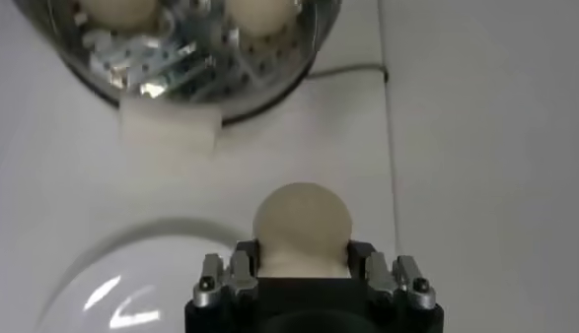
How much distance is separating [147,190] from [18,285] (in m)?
0.187

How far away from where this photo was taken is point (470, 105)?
368mm

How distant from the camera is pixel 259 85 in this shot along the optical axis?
363 millimetres

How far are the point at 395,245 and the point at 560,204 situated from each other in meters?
0.262

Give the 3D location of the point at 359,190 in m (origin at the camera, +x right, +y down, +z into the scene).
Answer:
(0.110, 0.038, 0.510)

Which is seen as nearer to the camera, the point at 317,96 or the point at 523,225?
the point at 523,225

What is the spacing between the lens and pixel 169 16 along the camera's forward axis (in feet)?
1.157

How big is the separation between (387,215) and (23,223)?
506mm

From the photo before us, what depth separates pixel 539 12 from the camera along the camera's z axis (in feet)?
0.965

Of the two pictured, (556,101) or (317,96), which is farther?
(317,96)

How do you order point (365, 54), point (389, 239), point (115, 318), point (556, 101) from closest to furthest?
1. point (556, 101)
2. point (115, 318)
3. point (389, 239)
4. point (365, 54)

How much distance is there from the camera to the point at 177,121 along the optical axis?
0.900 ft

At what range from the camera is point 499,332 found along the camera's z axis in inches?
12.28

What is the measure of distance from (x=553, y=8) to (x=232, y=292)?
1.145 feet

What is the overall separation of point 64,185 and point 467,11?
55.3 cm

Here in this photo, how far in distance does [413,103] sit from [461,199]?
0.169 meters

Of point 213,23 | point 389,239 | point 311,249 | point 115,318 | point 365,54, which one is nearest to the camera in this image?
point 311,249

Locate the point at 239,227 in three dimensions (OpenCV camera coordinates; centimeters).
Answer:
(-7.3, 8.7, 46.4)

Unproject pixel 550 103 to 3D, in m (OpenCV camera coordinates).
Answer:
(0.225, -0.054, 0.278)

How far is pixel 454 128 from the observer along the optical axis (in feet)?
1.282

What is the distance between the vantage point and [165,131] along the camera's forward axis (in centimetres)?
27.5

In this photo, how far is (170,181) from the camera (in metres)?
0.455

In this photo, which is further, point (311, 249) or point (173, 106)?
point (173, 106)
